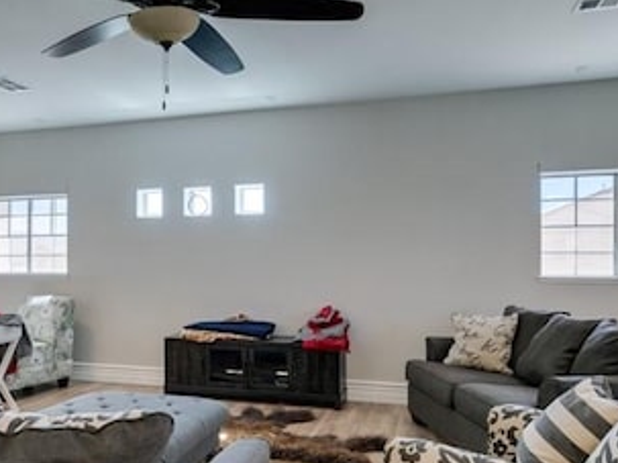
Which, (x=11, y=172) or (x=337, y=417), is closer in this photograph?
(x=337, y=417)

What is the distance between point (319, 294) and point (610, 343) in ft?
8.36

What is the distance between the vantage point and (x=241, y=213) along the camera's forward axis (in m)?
5.62

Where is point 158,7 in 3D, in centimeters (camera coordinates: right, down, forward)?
(-60, -88, 228)

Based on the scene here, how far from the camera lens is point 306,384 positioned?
4.93 m

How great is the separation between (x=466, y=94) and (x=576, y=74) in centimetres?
82

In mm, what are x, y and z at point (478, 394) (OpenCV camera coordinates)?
(961, 956, 3515)

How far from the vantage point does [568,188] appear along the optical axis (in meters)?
5.16

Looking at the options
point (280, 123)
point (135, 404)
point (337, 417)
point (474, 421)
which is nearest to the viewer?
point (135, 404)

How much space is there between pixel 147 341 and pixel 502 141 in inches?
148

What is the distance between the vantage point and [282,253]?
18.1ft

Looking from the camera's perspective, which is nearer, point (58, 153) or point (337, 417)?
point (337, 417)

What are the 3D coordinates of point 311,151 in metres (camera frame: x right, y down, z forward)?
(-0.01, -0.73, 5.49)

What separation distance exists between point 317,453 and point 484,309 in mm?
2148

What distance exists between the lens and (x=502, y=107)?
17.0ft

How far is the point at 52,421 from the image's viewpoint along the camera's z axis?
1359 mm

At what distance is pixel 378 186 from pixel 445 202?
59 centimetres

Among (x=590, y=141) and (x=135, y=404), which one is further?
(x=590, y=141)

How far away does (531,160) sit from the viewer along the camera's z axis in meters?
5.12

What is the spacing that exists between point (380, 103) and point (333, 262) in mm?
1483

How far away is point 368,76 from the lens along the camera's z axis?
4.68 metres

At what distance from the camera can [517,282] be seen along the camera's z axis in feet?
16.7

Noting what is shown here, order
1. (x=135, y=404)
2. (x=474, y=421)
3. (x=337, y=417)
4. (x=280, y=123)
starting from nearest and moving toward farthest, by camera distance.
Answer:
(x=135, y=404), (x=474, y=421), (x=337, y=417), (x=280, y=123)
